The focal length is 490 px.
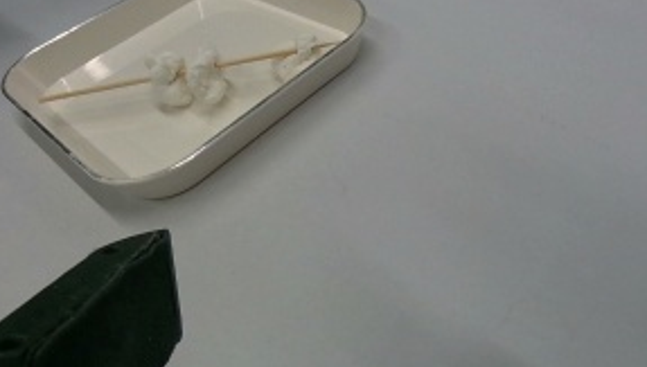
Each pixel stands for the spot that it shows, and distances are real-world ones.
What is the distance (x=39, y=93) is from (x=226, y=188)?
143mm

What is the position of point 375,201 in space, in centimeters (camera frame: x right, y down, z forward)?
(2.0, 0.7, 18.4)

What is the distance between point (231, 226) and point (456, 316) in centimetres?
9.2

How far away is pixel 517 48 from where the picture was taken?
229 mm

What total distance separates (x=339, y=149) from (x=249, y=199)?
0.139ft

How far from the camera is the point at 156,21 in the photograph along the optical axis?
1.027 ft

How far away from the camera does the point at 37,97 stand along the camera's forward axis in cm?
27.7

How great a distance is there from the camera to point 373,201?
18.4 cm

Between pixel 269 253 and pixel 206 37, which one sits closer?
pixel 269 253

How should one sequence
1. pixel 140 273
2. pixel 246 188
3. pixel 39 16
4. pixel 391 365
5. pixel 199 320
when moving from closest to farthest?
pixel 140 273, pixel 391 365, pixel 199 320, pixel 246 188, pixel 39 16

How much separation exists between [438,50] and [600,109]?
0.082m

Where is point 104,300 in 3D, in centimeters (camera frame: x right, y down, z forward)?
(-3.1, 1.7, 7.1)

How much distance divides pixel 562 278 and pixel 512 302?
18 millimetres

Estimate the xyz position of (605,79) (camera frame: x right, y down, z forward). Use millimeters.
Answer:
(121, -45, 202)

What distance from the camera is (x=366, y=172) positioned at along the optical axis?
195mm

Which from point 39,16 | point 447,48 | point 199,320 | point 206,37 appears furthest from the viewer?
point 39,16

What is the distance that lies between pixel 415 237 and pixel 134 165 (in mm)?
131

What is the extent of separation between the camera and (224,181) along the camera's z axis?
20.9 cm

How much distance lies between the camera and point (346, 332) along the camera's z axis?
0.493 feet

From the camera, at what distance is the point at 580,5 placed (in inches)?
9.52

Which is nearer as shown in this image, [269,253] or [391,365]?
[391,365]

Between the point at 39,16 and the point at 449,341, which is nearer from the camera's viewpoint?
the point at 449,341

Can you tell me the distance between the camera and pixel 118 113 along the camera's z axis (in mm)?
255
